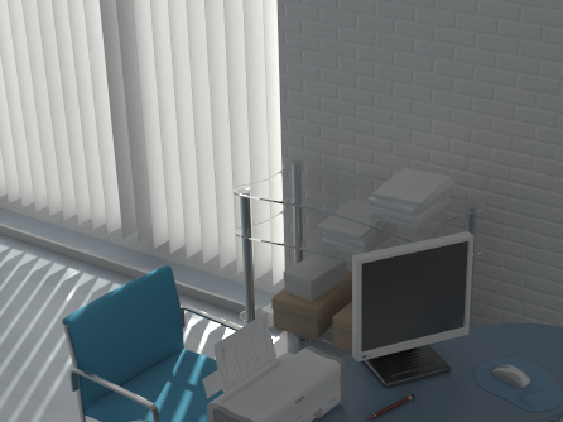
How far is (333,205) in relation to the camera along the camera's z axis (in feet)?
13.6

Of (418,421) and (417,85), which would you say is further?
(417,85)

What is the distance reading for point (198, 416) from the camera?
147 inches

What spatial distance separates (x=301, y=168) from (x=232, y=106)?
1.72 feet

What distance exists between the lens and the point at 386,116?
14.2 ft

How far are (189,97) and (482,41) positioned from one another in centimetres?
157

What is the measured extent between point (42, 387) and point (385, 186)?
1.69 meters

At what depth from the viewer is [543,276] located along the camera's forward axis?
416 centimetres

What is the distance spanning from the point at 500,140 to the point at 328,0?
2.80 feet

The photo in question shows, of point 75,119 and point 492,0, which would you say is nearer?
point 492,0

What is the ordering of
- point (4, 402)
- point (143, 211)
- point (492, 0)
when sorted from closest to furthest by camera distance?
point (492, 0) < point (4, 402) < point (143, 211)

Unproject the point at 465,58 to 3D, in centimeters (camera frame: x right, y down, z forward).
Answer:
(66, -55, 403)

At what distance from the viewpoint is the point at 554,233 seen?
407 cm

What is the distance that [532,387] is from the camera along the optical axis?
318 cm

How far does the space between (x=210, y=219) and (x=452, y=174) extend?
4.57 ft

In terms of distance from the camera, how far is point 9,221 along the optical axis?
6115 millimetres

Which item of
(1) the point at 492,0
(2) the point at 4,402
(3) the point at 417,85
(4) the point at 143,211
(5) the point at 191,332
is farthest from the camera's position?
(4) the point at 143,211

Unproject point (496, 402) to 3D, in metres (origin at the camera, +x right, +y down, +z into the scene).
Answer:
(0.61, 0.54, 3.12)

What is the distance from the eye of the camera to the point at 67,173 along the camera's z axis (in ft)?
18.6

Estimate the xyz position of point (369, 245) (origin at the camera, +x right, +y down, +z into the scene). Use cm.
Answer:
(33, 13, 415)

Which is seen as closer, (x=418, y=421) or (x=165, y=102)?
(x=418, y=421)

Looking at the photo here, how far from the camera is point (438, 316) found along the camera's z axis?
3.22 metres

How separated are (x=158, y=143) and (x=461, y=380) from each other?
2.44 m
